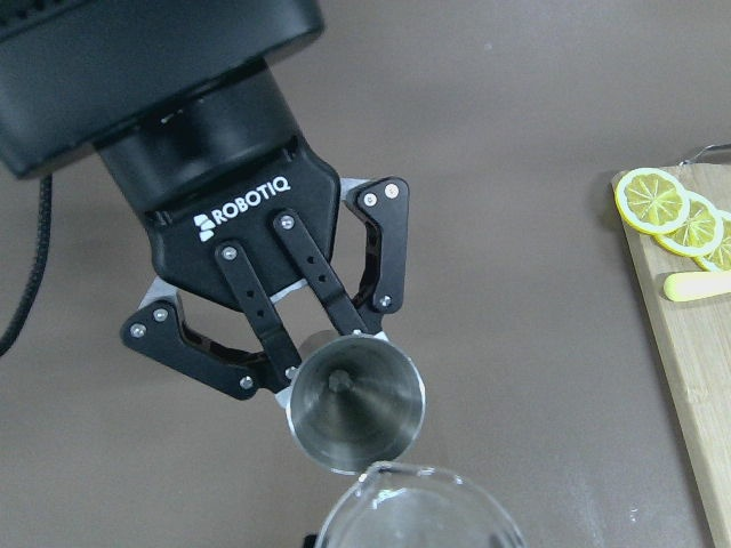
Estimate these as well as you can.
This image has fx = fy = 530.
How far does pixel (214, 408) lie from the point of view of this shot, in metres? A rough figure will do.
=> about 0.38 m
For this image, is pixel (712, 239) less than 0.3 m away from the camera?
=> no
